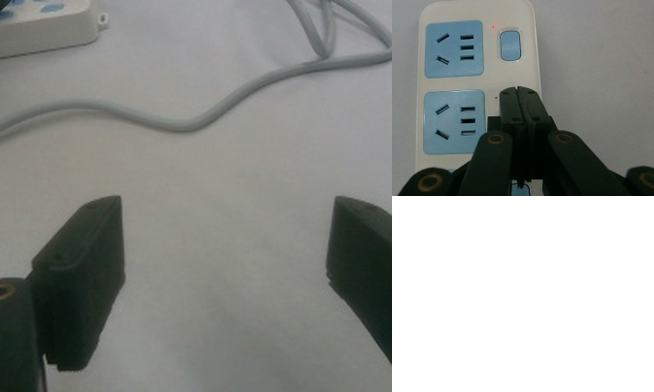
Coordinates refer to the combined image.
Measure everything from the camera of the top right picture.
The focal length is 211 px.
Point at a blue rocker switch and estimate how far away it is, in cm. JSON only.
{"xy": [511, 46], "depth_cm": 12.1}
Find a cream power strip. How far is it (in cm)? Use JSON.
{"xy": [481, 14], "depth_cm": 12.6}
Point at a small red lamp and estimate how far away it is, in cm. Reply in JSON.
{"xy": [492, 26], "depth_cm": 12.4}
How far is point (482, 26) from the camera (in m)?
0.124
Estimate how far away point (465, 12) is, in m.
0.127
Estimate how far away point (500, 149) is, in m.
0.067
